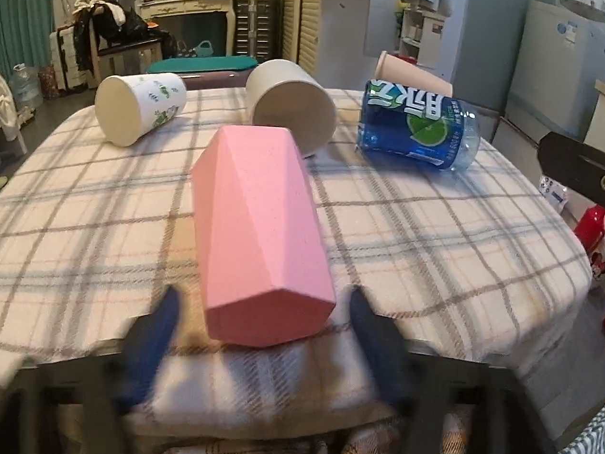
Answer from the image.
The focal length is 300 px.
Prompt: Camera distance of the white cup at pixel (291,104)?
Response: The distance between the lens and the white cup at pixel (291,104) is 0.22 metres.

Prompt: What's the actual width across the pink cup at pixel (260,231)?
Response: The real-world width of the pink cup at pixel (260,231) is close to 0.05 metres.

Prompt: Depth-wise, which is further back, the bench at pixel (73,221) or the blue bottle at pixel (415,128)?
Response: Of the bench at pixel (73,221) and the blue bottle at pixel (415,128), the camera is farther from the blue bottle.

